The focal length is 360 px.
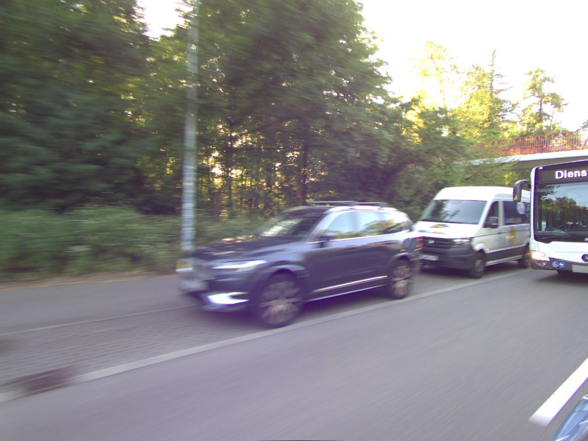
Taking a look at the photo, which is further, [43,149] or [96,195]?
[96,195]

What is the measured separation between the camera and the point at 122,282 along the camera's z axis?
7453 millimetres

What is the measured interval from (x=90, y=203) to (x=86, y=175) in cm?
100

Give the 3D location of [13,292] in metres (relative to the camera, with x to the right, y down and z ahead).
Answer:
(-4.79, 1.18, 6.34)

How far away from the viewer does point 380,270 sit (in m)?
6.63

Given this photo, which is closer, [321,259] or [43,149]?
[321,259]

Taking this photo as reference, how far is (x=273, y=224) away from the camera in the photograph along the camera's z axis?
6962 mm

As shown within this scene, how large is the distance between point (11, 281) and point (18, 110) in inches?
161

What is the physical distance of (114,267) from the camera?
26.2ft

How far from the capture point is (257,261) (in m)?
5.02

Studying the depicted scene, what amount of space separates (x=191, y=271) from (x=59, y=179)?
5.23 metres

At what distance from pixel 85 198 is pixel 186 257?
4865 millimetres

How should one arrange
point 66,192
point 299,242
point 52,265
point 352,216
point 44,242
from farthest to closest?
point 66,192, point 52,265, point 44,242, point 352,216, point 299,242

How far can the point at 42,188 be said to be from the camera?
8.38 meters

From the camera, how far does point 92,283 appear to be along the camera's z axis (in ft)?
23.6

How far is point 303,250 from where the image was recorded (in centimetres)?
545

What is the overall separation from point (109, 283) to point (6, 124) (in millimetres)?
4030

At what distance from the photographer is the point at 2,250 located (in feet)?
22.0

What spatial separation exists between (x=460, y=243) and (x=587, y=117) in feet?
156

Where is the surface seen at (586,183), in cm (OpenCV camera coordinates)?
(708, -86, 868)

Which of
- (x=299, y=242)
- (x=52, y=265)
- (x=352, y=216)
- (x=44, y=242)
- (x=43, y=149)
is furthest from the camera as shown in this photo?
(x=43, y=149)

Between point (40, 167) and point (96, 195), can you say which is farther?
point (96, 195)

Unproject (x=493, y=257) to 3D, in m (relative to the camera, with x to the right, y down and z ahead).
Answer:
(5.60, 0.99, 10.11)
